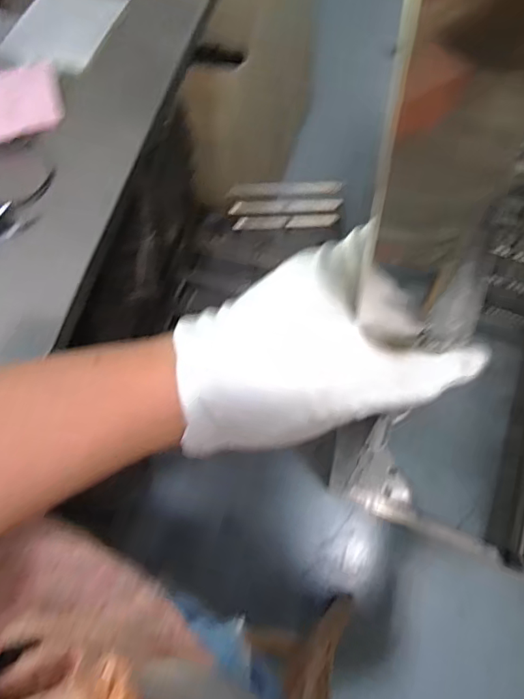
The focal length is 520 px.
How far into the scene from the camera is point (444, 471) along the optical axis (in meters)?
1.296

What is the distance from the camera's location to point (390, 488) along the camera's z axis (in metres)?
1.185

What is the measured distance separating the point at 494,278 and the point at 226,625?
0.866 meters

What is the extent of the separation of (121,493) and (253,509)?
0.986 feet

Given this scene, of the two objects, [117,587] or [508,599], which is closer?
[117,587]

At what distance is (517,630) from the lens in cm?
116.5

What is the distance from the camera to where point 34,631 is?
20.50 inches

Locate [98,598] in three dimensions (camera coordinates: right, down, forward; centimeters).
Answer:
(-14.7, 21.9, 54.5)

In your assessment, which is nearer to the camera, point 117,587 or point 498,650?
point 117,587

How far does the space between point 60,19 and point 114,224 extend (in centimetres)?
35.9

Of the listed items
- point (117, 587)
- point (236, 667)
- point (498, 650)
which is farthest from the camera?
point (498, 650)

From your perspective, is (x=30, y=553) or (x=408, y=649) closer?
(x=30, y=553)

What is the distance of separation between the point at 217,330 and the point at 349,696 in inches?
48.31

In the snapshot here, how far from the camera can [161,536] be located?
4.276 ft

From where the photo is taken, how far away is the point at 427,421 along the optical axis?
1.331 meters

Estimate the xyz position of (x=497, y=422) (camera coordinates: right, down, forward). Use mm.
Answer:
(574, 160, 1270)

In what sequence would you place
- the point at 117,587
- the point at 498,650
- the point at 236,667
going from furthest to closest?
the point at 498,650 → the point at 117,587 → the point at 236,667

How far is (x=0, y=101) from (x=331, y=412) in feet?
2.353

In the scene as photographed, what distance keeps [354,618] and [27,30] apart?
4.206ft

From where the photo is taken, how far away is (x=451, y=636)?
1196 mm

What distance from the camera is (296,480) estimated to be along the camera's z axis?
1.283 m

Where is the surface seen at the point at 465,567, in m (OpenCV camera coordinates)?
(0.444, 0.447, 1.199)

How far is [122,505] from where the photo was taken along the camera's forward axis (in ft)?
4.167
